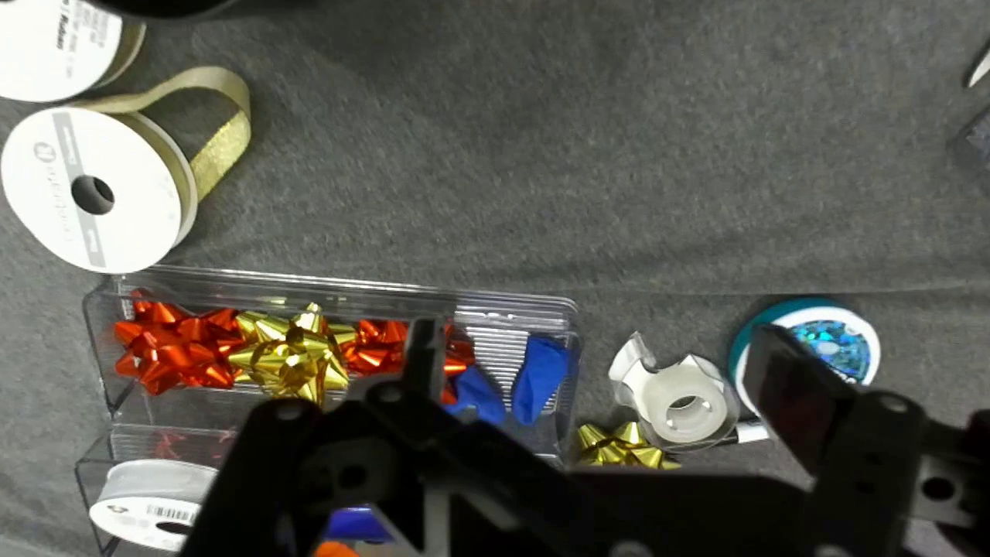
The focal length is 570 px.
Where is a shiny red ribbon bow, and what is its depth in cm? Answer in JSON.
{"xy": [180, 343], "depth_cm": 29.6}
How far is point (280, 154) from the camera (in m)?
0.282
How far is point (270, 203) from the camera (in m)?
0.293
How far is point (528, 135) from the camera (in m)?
0.280
